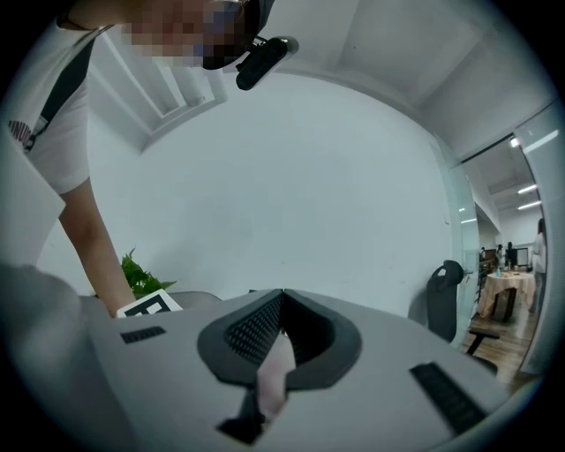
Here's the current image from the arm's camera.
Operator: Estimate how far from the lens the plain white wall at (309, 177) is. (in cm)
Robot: 53.3 centimeters
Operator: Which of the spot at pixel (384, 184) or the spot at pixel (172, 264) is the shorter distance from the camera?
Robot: the spot at pixel (172, 264)
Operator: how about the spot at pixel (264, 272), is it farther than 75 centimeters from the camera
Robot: nope
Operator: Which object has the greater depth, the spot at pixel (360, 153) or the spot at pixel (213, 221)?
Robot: the spot at pixel (360, 153)
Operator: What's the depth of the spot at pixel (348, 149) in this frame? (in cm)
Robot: 57.6 centimeters
